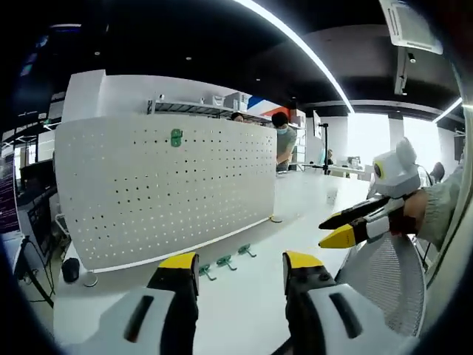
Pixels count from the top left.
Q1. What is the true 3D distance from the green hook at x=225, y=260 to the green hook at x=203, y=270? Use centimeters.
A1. A string stretched from the green hook at x=225, y=260 to the green hook at x=203, y=270 would measure 6.5 cm.

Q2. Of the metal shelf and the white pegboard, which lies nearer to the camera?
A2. From the camera's viewpoint, the closer of the metal shelf and the white pegboard is the white pegboard.

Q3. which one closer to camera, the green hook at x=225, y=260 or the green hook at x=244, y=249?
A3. Between the green hook at x=225, y=260 and the green hook at x=244, y=249, the one closer to the camera is the green hook at x=225, y=260.

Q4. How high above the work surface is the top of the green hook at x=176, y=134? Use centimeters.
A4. Measured up from the work surface, the highest point of the green hook at x=176, y=134 is at 32.8 cm.

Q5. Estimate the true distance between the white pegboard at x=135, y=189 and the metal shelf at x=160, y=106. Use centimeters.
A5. The Euclidean distance from the white pegboard at x=135, y=189 to the metal shelf at x=160, y=106 measures 238.3 cm.

